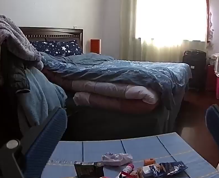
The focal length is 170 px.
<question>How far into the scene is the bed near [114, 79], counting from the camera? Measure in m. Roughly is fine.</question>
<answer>Around 1.02 meters.</answer>
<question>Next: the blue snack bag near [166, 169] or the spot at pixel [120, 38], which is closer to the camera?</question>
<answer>The nearer one is the blue snack bag near [166, 169].</answer>
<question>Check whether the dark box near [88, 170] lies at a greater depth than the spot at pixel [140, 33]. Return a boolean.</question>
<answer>false</answer>
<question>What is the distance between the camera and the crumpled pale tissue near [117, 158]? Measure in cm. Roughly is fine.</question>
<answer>Close to 58 centimeters.</answer>
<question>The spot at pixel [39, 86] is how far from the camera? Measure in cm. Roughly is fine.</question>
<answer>Roughly 90 centimeters from the viewpoint.</answer>
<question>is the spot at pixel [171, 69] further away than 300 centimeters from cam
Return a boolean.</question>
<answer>false</answer>
